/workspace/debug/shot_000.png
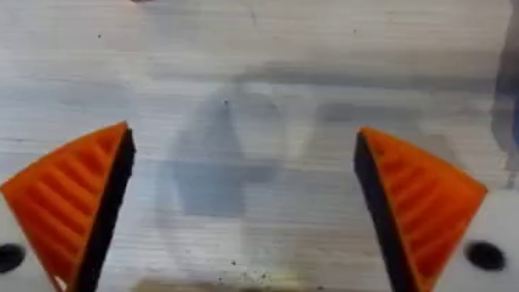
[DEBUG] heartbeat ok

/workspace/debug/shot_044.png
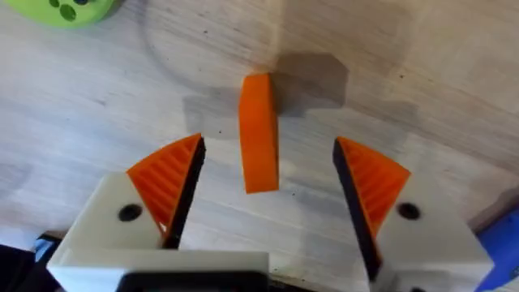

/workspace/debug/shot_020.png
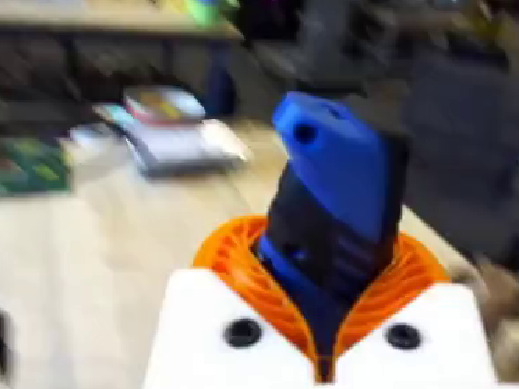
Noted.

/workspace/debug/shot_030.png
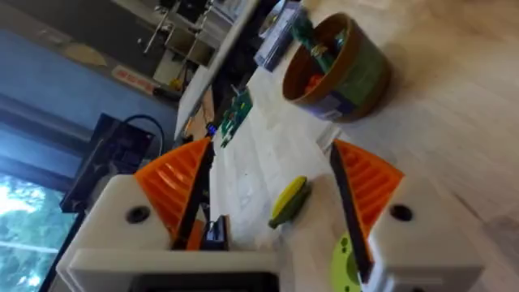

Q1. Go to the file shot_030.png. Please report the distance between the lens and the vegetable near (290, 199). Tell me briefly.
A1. 18 inches from the camera.

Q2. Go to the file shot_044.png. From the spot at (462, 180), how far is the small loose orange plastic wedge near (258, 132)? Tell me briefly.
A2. About 8 inches.

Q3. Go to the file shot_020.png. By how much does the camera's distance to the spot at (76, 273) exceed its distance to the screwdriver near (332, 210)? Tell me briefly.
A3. Just about 17 inches.

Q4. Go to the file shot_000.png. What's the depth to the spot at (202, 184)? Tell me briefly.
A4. It's roughly 14 inches from the lens.

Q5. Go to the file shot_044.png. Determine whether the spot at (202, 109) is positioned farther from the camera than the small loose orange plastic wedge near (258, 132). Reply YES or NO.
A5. YES.

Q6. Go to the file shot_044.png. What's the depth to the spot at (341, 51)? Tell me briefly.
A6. Maybe 8 inches.

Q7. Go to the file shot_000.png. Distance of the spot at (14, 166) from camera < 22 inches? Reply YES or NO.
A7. YES.

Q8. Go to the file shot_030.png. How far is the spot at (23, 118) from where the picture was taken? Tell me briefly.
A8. Its depth is about 114 inches.

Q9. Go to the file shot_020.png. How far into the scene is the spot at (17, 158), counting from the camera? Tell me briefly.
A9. Somewhere near 30 inches.

